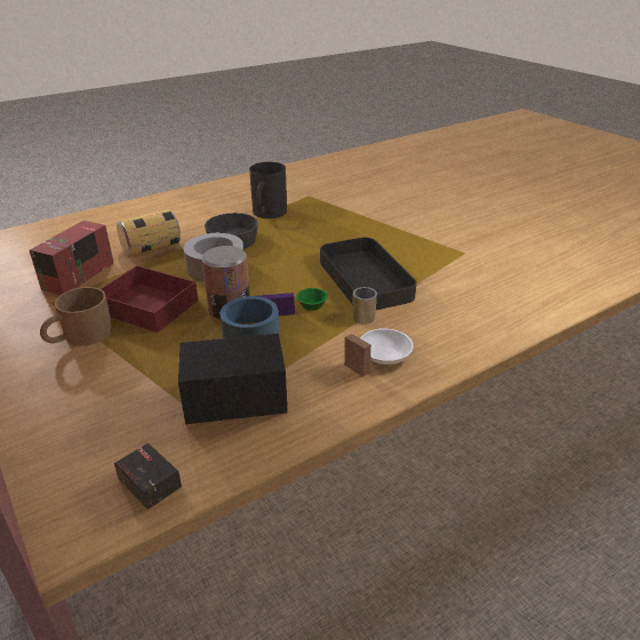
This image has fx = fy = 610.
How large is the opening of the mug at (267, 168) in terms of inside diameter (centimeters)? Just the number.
7.8
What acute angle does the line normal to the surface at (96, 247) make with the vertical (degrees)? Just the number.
90
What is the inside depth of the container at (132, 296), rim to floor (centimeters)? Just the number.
3.7
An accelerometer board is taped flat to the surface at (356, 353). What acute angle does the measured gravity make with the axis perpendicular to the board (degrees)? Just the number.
90
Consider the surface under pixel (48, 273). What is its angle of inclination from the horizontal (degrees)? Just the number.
90
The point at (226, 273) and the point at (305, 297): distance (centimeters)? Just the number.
16.6
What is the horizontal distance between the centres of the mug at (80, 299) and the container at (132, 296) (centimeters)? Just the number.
11.3
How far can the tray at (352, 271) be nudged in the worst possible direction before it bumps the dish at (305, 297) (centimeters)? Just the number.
3.9
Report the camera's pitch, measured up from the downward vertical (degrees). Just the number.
56
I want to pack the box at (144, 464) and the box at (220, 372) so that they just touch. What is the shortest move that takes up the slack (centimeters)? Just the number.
6.9
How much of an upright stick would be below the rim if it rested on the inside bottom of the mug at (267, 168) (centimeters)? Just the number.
9.7
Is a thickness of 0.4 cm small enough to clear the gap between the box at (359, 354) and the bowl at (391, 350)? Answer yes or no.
yes
